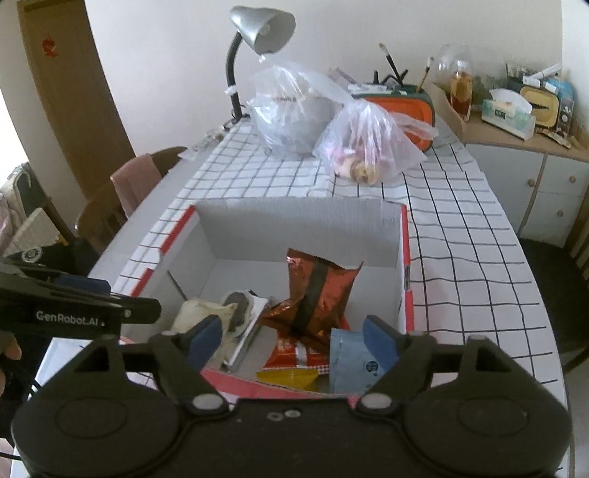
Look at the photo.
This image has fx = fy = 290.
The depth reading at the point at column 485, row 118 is 645 millimeters.
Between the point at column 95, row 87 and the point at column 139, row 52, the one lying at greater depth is the point at column 95, row 87.
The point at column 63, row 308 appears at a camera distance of 95 millimeters.
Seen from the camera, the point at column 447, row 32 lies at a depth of 648 millimeters.
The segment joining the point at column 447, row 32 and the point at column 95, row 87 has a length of 2479 millimeters.
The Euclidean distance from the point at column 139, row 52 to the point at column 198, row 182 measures 732 millimeters.
